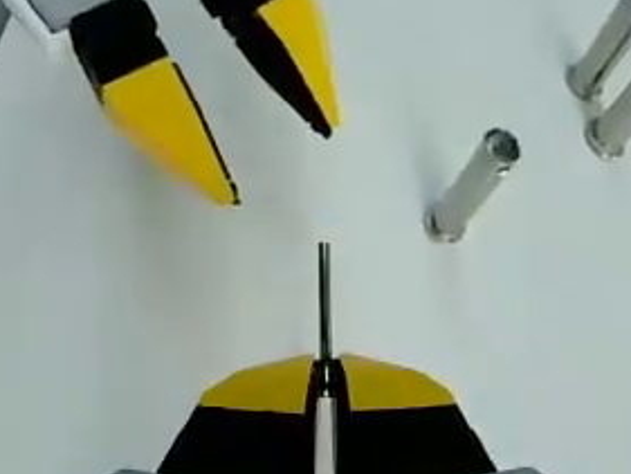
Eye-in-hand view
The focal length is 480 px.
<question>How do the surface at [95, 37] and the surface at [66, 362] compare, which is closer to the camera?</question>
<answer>the surface at [95, 37]</answer>
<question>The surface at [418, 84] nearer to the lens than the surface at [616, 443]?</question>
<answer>no</answer>
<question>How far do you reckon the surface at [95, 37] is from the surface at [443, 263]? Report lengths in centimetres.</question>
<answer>15.4 centimeters</answer>
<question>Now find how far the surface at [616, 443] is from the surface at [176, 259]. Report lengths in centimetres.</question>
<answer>20.5 centimeters</answer>
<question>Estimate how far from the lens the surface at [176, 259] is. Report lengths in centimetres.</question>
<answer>18.6 centimeters</answer>
